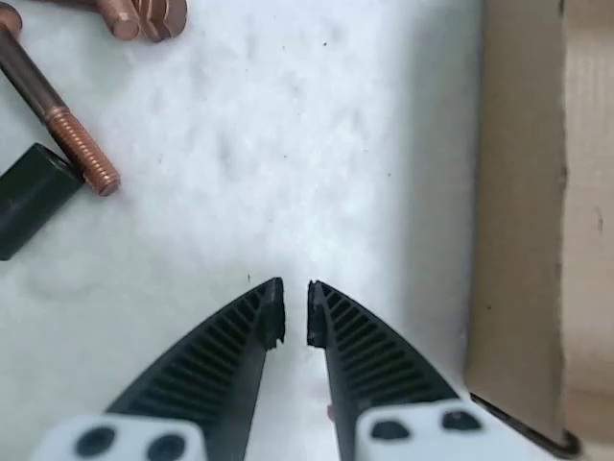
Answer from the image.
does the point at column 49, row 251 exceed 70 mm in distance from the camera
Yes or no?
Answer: Yes
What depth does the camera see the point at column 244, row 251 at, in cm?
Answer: Approx. 17.0 cm
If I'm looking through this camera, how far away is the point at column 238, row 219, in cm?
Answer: Approx. 17.1 cm
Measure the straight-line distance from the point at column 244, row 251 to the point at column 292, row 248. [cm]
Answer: Approx. 1.9 cm
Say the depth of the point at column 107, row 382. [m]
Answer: Approx. 0.161 m
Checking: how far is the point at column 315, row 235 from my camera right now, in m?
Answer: Approx. 0.174 m
